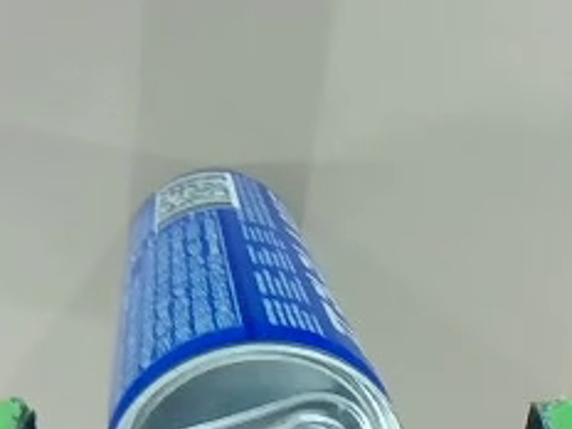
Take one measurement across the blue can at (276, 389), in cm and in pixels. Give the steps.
Actual size ~ 4.5 cm
Edge pixels: (117, 389), (385, 389)
Apparent size = 385 - 117 = 268 px
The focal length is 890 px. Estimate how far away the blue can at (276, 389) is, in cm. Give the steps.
Depth = focal length * actual size / apparent size = 890 * 4.5 / 268 = 14.9 cm
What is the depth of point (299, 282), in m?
0.17
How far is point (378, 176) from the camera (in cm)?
27.1
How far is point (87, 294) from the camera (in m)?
0.27
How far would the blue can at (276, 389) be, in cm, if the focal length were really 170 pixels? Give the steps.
Depth = focal length * actual size / apparent size = 170 * 4.5 / 268 = 2.9 cm
